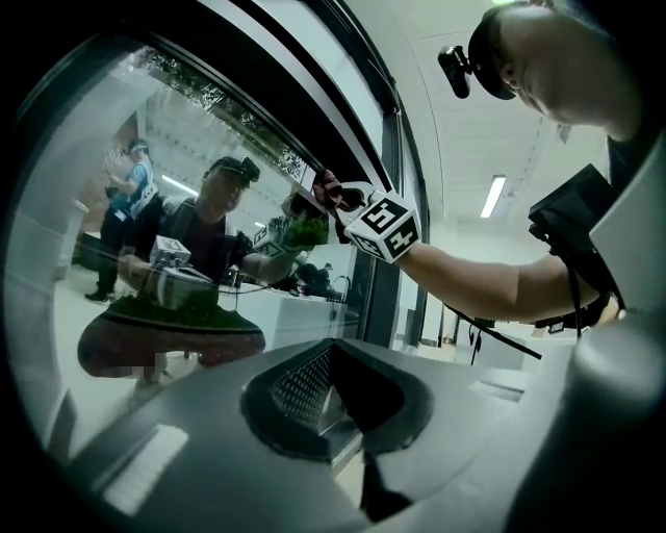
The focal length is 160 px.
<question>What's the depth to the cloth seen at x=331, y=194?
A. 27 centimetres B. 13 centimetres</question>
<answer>A.</answer>
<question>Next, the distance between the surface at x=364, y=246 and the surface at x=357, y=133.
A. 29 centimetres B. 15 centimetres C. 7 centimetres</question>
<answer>A.</answer>
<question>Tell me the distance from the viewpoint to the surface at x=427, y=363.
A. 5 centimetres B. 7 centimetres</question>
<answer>B.</answer>
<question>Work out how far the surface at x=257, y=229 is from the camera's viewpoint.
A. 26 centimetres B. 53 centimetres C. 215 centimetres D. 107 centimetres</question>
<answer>A.</answer>
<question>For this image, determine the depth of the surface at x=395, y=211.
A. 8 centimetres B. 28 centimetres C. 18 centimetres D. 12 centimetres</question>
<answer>C.</answer>
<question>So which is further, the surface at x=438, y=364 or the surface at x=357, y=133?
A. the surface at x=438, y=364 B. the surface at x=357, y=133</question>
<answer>B.</answer>
